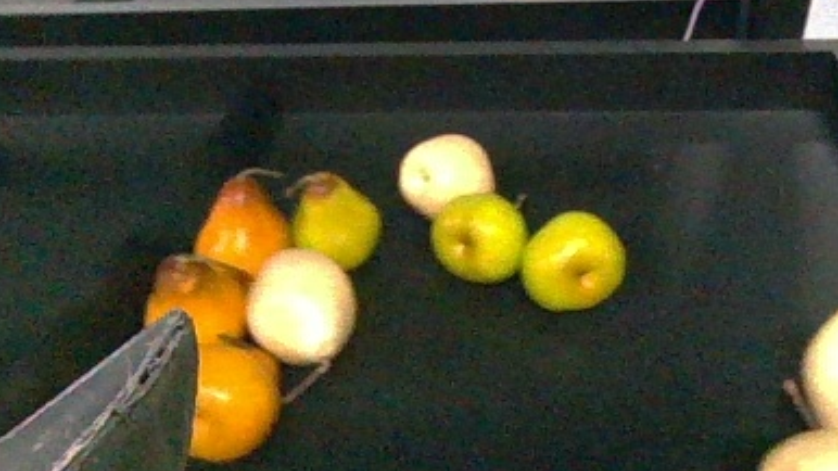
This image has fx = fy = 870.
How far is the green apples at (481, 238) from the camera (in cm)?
68.9
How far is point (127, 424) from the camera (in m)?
0.081
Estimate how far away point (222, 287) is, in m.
0.613
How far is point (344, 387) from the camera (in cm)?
60.4
